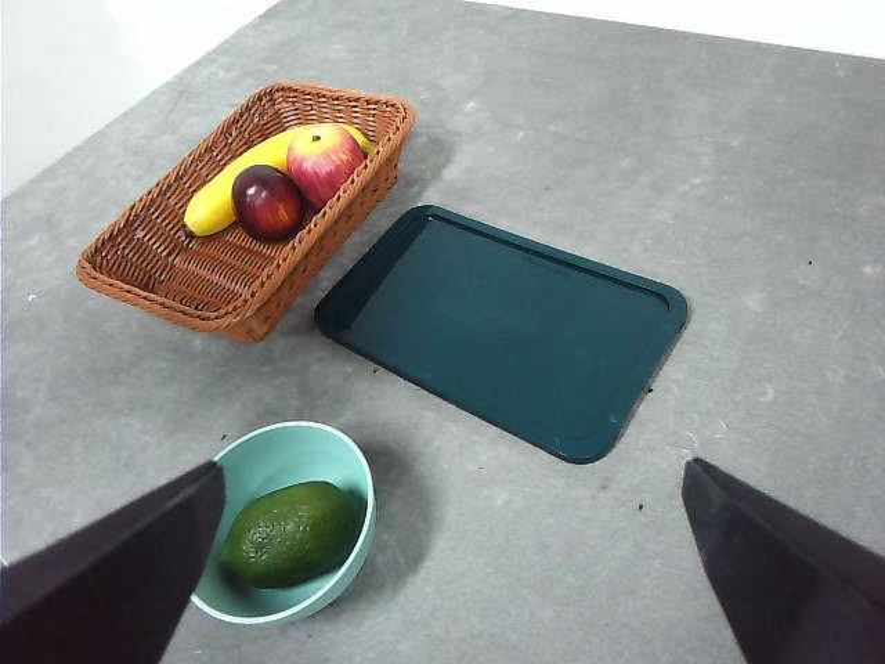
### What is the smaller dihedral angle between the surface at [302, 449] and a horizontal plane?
About 67°.

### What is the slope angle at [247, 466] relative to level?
About 69°.

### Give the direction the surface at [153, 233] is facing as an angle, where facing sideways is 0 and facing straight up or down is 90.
About 22°.

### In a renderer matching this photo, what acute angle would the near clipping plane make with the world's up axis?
About 51°.

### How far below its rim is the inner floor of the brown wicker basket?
About 51 mm.

